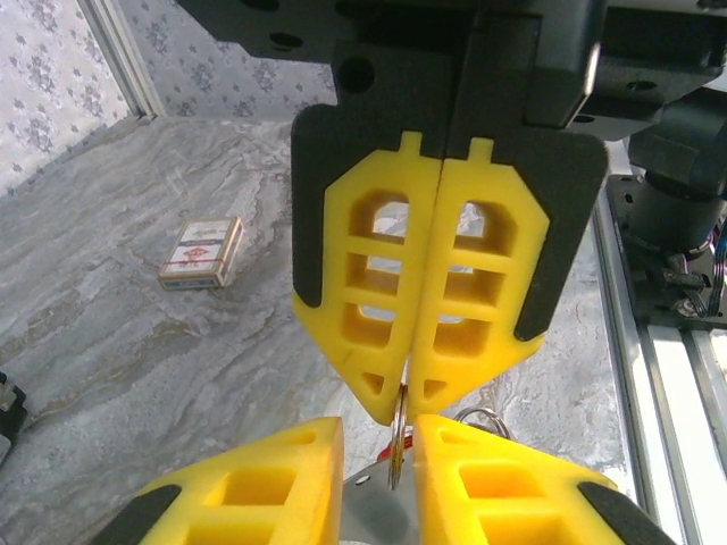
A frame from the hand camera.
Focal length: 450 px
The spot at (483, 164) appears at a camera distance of 7.3 cm.
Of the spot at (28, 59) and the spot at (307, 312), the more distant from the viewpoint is the spot at (28, 59).
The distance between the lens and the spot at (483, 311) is 8.5 cm.
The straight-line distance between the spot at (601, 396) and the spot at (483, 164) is 28.7 cm.
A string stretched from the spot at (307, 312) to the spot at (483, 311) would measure 3.5 cm.
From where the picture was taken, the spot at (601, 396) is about 30.2 cm away.
